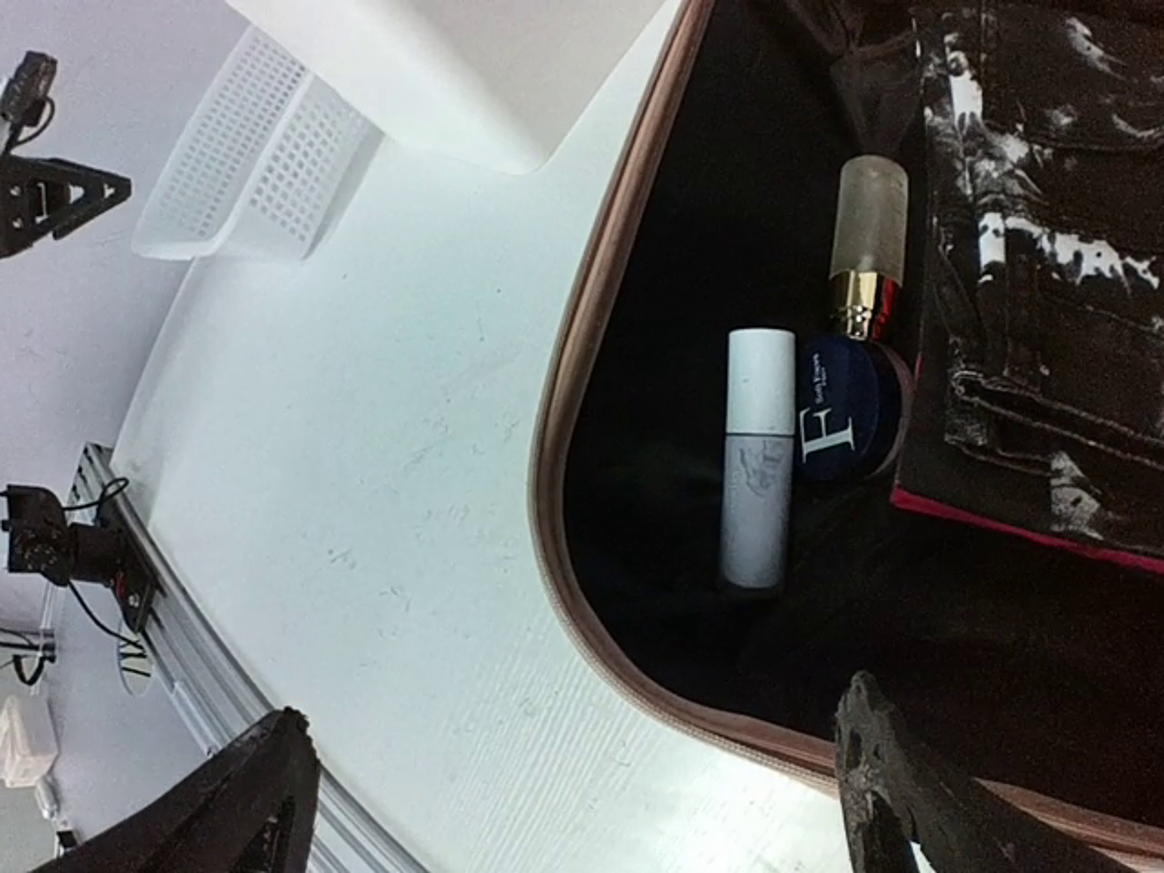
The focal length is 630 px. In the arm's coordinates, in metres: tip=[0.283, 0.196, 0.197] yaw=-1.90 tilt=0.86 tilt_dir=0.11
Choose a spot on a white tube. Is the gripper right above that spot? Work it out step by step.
White tube: pixel (761, 355)
Where the gripper would land: (757, 671)
Gap right in the picture ≈ 0.015 m
Gap up in the picture ≈ 0.131 m
Picture right, in the arm's axes = (cos(yaw), sin(yaw)) = (cos(-1.90), sin(-1.90)) = (-0.323, -0.946)
Picture up, in the arm's axes = (-sin(yaw), cos(yaw)) = (0.946, -0.323)
Move = gap right × picture right + gap up × picture up = 0.015 × (-0.323, -0.946) + 0.131 × (0.946, -0.323) = (0.119, -0.057) m
Target = tip + move = (0.283, 0.196) + (0.119, -0.057) = (0.402, 0.139) m
Distance to move = √(0.119² + (-0.057)²) = 0.132 m
Lined up (within 0.02 m)? 0.132 ≥ 0.02, so no
